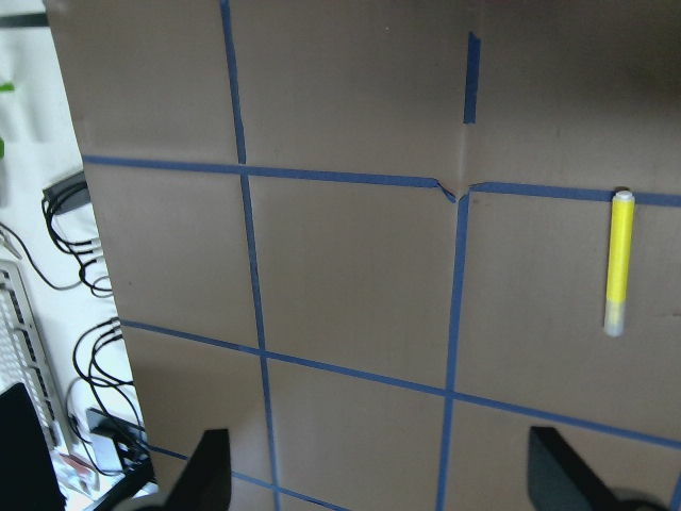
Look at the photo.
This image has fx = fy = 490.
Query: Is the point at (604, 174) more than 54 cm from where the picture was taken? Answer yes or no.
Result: no
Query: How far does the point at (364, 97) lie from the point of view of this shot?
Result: 46.2 cm
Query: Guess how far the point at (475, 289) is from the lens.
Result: 49.4 cm
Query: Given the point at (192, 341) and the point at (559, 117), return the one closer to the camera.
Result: the point at (559, 117)
